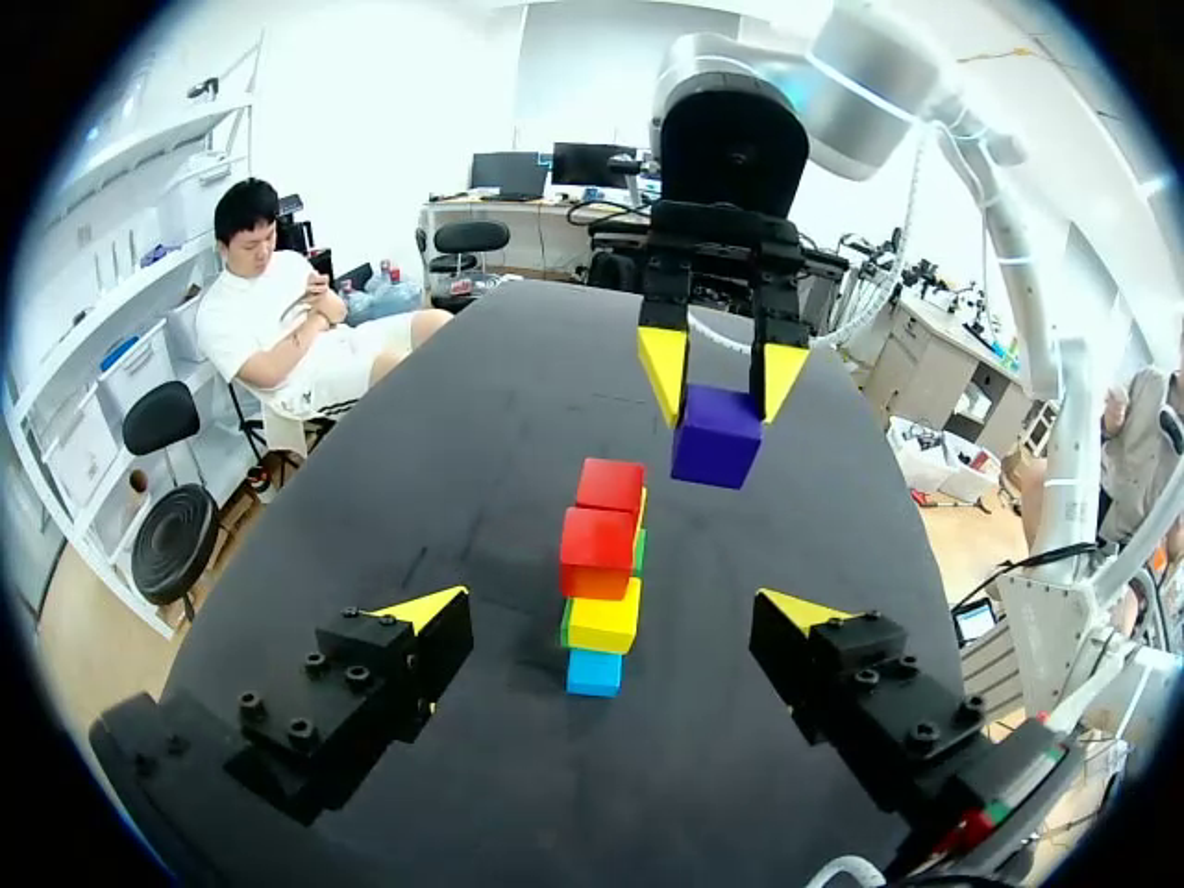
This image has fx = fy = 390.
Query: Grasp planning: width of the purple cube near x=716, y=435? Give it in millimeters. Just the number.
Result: 33
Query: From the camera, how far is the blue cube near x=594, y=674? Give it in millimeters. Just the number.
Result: 196
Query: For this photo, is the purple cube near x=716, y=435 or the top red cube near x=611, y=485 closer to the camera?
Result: purple cube
